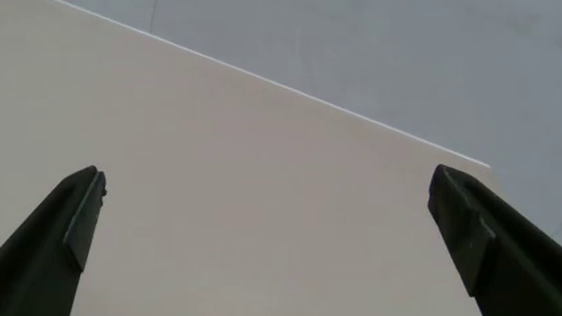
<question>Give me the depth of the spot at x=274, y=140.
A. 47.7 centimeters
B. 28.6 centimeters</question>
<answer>A</answer>
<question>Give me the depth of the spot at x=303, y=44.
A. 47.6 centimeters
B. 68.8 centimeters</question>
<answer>B</answer>
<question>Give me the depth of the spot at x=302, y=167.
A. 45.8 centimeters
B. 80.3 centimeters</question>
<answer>A</answer>
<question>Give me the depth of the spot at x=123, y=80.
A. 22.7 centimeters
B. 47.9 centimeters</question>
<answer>B</answer>
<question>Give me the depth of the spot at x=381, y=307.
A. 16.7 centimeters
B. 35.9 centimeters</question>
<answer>B</answer>
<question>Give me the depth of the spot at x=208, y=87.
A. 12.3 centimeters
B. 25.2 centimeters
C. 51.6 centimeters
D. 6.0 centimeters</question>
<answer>C</answer>
